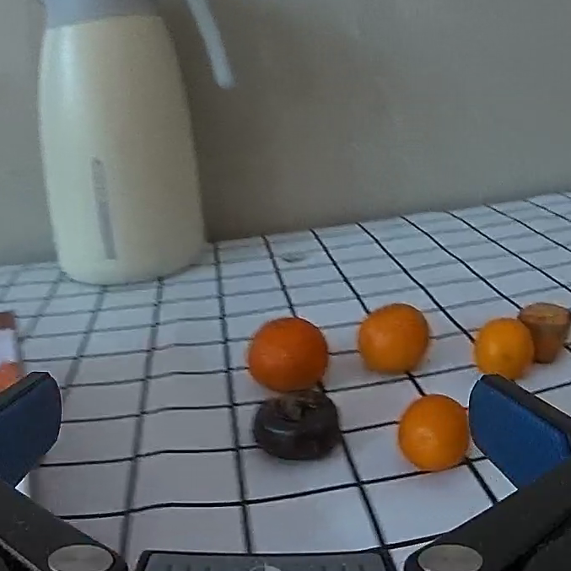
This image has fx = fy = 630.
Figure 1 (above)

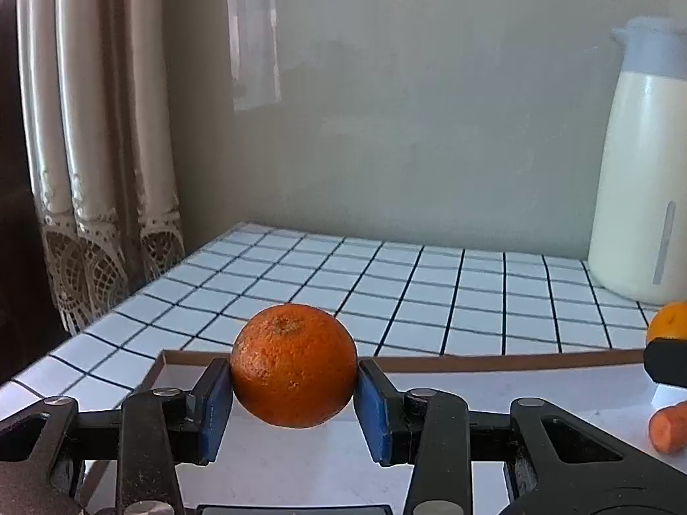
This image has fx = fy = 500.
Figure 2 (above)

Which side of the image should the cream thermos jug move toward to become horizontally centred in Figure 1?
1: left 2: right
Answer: 2
